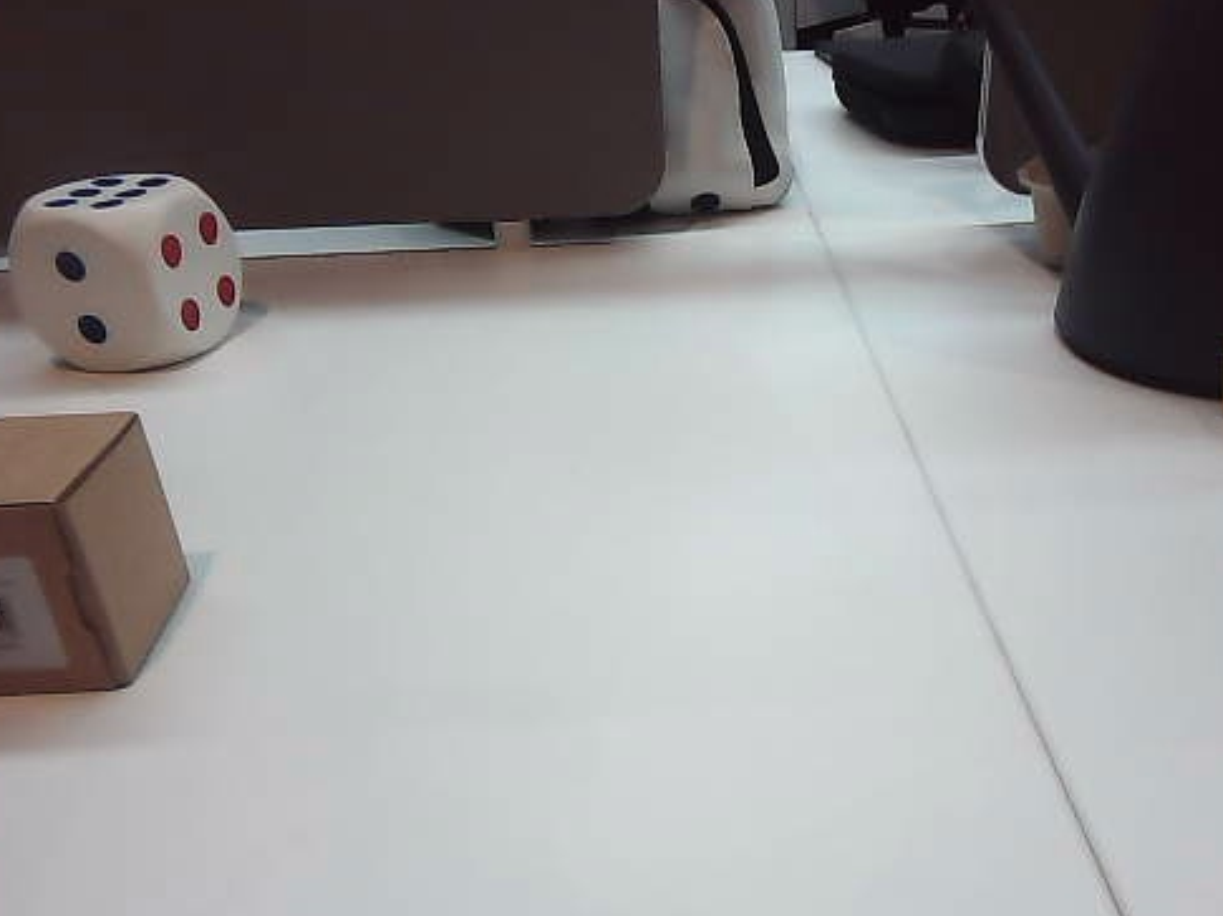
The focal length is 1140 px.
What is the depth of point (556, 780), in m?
0.32
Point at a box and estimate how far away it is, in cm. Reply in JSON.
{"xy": [31, 548], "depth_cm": 33.8}
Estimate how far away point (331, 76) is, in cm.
69.0
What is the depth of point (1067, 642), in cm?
36.9
